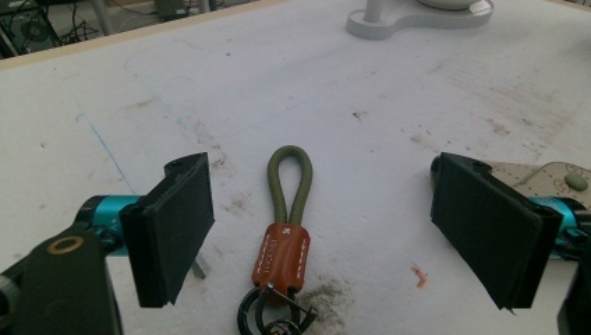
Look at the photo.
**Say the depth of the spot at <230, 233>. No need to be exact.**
17 centimetres

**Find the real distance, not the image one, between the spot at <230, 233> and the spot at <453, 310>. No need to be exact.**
12 centimetres

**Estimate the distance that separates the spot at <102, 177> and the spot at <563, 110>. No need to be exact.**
38 centimetres

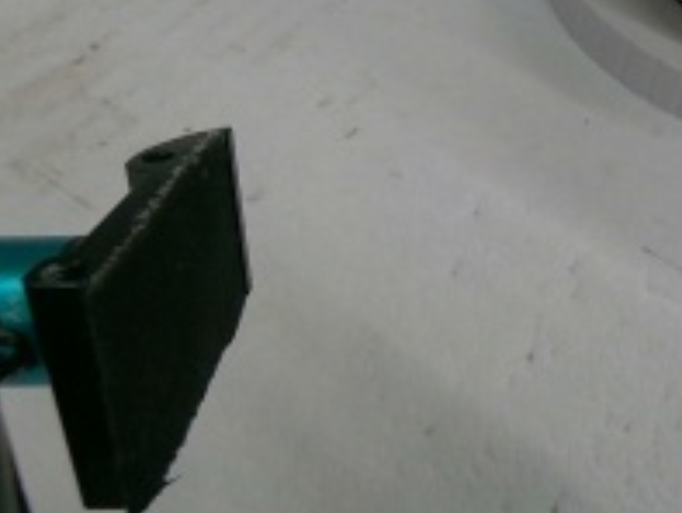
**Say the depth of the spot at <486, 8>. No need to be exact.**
23 centimetres

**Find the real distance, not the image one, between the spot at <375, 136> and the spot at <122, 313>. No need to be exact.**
13 centimetres

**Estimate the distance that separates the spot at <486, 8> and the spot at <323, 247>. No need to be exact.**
11 centimetres

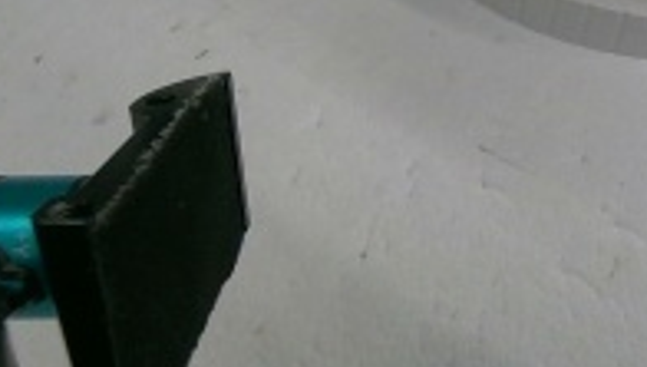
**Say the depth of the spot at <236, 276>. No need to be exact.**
16 centimetres

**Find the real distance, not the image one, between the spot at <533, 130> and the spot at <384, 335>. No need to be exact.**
7 centimetres

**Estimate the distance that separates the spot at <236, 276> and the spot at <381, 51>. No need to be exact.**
8 centimetres

